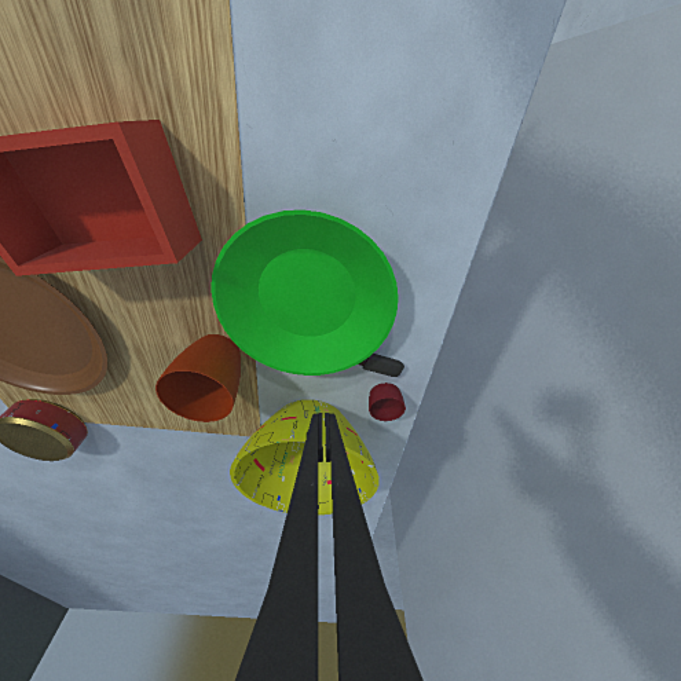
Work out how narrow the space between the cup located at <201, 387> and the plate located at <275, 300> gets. 1.1cm
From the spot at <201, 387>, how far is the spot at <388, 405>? 19.9cm
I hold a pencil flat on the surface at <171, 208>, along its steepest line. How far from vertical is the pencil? 0 degrees
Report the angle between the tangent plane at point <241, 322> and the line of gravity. 55 degrees
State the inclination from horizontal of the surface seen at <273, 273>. 0 degrees
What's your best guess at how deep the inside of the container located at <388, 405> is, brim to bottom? 1.7cm
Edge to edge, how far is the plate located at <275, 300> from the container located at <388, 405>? 5.3cm
